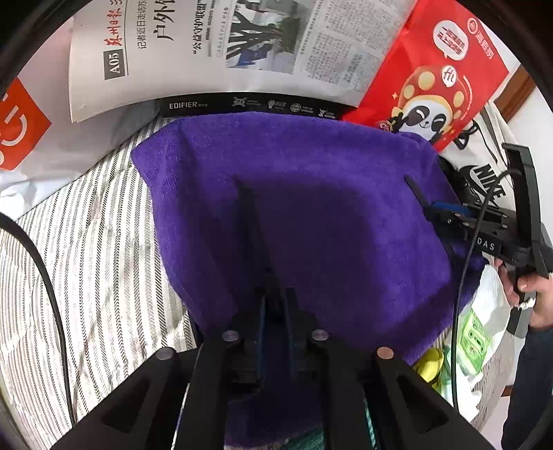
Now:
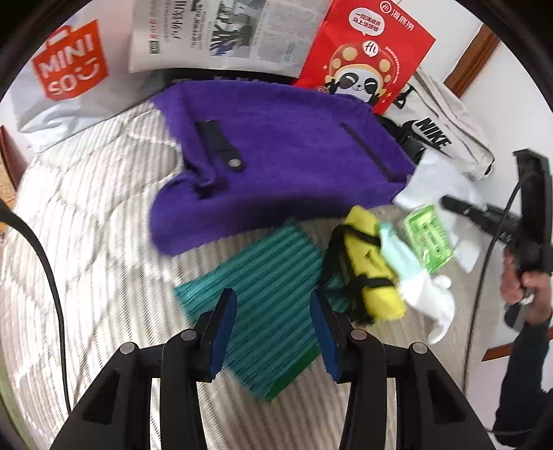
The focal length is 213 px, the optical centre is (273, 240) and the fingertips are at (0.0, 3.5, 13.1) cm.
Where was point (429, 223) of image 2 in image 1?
[473, 327]
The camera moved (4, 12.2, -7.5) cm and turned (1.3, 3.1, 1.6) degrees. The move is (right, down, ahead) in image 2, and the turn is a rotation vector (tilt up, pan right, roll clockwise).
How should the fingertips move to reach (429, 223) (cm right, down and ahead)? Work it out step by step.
Same point in image 1: (473, 327)
Lens distortion: too large to triangulate
Estimated depth ≈ 20.8 cm
Right of the camera ≈ 19.2 cm
Down from the camera ≈ -2.1 cm
From the fingertips = (right, down, depth) - fingertips = (19.2, -2.1, 20.8) - (0.0, 3.5, 13.1) = (19.2, -5.6, 7.7) cm
Between the fingers? no
